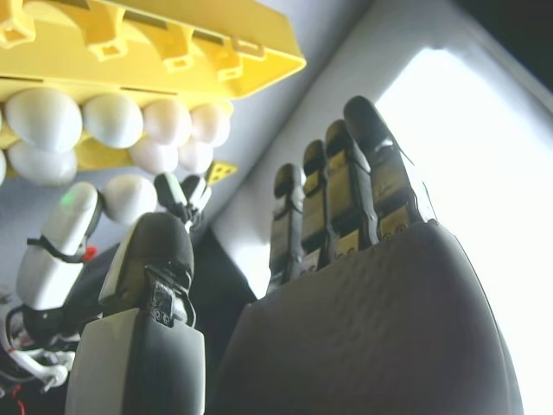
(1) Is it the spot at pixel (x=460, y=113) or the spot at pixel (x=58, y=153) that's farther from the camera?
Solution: The spot at pixel (x=460, y=113)
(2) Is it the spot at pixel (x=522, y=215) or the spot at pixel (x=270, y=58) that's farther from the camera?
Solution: The spot at pixel (x=522, y=215)
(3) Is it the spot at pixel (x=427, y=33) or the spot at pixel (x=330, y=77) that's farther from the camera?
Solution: The spot at pixel (x=330, y=77)
